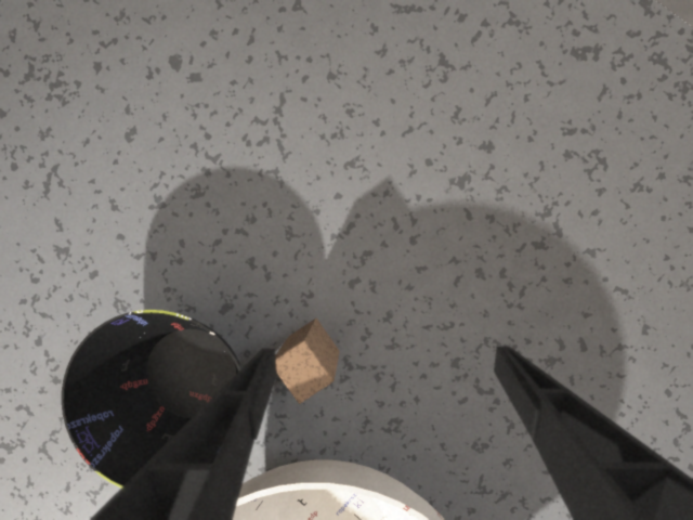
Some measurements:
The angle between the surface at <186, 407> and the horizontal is 0°.
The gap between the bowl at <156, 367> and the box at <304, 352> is 22 mm.
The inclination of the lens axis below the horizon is 86°.
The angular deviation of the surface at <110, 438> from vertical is 23°.
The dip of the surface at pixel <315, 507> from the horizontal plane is 0°.
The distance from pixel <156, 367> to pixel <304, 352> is 155 mm.
